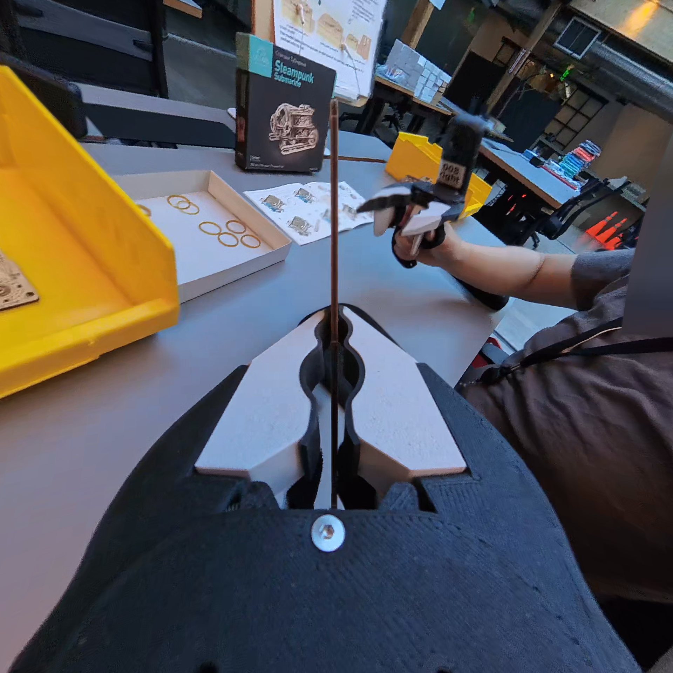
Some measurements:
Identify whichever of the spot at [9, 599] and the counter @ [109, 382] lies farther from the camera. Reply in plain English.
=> Farther: the counter @ [109, 382]
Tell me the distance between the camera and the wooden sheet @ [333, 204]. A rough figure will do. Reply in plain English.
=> The depth is 137 mm.
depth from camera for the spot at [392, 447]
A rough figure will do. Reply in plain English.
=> Around 69 mm.
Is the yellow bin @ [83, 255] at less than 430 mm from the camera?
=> yes
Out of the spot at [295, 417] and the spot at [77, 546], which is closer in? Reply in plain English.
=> The spot at [295, 417] sits closer.
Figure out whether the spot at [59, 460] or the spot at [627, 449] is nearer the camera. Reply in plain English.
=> Closer: the spot at [59, 460]
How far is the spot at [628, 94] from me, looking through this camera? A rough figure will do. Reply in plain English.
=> Estimated at 4875 mm.
